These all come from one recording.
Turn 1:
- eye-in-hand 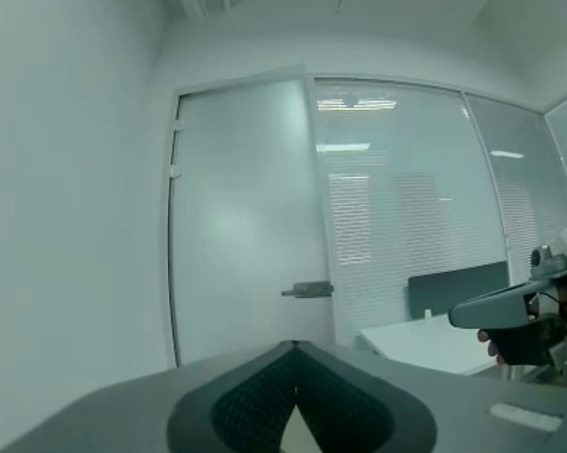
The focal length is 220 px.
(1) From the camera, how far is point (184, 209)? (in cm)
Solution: 120.6cm from the camera.
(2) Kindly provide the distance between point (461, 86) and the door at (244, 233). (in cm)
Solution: Approximately 191.9cm.
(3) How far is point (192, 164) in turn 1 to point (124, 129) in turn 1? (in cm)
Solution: Best guess: 47.9cm.
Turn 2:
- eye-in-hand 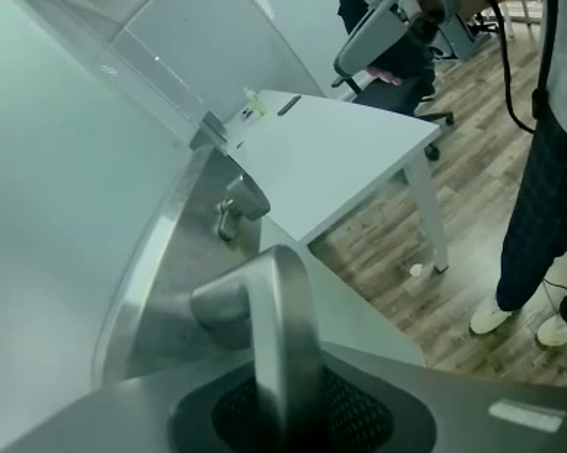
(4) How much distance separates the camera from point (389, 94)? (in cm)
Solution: 107.0cm from the camera.
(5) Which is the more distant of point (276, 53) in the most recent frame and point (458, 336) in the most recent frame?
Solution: That's point (276, 53) in the most recent frame.
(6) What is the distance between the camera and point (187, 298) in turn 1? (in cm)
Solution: Looks like 111.8cm.
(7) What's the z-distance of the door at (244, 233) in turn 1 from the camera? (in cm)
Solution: Depth: 116.2cm.
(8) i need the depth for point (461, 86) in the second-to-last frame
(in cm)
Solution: Its depth is about 124.0cm.
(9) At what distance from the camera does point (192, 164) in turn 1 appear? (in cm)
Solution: It's roughly 125.2cm from the lens.
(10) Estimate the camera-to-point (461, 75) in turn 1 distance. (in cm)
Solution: Depth: 127.4cm.
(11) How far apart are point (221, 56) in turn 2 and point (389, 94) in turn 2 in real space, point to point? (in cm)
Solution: They're about 172.5cm apart.
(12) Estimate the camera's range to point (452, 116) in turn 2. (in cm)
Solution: Point (452, 116) in turn 2 sits about 115.8cm away.
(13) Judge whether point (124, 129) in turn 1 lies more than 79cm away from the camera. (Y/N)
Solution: Y.
